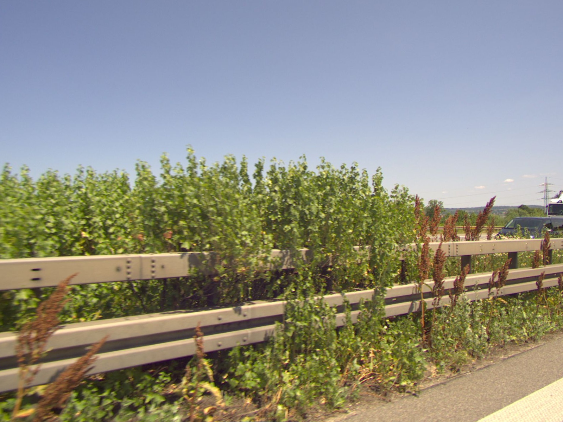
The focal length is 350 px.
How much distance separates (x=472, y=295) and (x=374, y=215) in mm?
1657

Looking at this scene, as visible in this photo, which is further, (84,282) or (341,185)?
(341,185)

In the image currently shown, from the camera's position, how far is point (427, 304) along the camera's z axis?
410cm

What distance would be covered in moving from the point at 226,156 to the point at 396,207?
2.18 m

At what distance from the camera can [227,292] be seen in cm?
282

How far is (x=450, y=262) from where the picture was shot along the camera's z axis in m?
5.64

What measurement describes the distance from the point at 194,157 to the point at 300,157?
1.01 m

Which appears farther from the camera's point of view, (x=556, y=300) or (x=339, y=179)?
(x=556, y=300)

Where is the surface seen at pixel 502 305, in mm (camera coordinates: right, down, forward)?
(3186, 1311, 5175)

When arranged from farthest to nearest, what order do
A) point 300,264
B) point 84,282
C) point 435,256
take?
1. point 435,256
2. point 300,264
3. point 84,282

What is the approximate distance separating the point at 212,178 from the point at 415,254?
7.96ft

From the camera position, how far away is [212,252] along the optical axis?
9.37ft

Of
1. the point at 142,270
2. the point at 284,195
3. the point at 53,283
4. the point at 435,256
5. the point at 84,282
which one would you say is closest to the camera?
the point at 84,282

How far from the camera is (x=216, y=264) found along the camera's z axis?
9.44 feet

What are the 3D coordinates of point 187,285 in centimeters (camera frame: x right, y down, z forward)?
(-76, 57, 275)

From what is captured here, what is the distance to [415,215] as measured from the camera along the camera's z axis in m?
4.40

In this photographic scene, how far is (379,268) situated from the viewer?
3658 mm

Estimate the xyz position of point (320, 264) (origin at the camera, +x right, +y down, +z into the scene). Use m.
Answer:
(0.36, 0.49, 3.28)

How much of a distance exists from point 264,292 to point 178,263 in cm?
99

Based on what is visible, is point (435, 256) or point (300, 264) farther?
point (435, 256)

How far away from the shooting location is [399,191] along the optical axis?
4.33 m

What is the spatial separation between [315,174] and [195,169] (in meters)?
1.20

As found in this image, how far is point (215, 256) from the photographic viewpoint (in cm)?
279
